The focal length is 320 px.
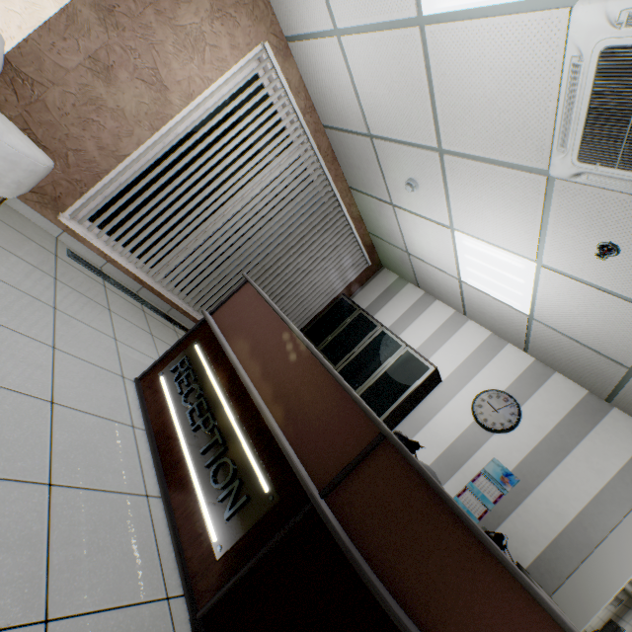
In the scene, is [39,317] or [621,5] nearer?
[621,5]

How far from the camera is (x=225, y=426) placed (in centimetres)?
185

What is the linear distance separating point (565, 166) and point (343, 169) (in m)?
3.14

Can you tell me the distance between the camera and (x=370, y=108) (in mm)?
3250

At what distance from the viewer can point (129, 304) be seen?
356cm

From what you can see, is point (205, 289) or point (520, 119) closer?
point (520, 119)

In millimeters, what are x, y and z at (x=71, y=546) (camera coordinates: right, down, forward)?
(-952, 898, 1230)

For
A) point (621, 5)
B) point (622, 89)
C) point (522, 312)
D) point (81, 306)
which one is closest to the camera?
point (621, 5)

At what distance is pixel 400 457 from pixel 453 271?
3573 mm

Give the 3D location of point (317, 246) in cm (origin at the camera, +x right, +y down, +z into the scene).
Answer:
(2, -114, 518)

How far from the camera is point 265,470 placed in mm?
1597

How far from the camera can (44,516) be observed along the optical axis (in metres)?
1.23

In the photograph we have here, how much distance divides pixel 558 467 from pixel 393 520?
11.9 feet

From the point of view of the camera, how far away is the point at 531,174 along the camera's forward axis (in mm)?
2389

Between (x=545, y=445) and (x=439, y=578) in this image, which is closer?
(x=439, y=578)

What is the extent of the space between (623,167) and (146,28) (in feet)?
12.9

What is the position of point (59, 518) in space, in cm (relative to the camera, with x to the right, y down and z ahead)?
(-103, 82, 127)

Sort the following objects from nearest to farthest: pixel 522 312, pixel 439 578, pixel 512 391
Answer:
1. pixel 439 578
2. pixel 522 312
3. pixel 512 391

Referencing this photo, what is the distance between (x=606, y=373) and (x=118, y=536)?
451 centimetres

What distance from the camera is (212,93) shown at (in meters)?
3.34

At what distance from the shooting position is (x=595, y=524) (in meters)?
3.34

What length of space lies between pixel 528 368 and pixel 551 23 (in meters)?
3.93

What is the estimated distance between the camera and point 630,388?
130 inches
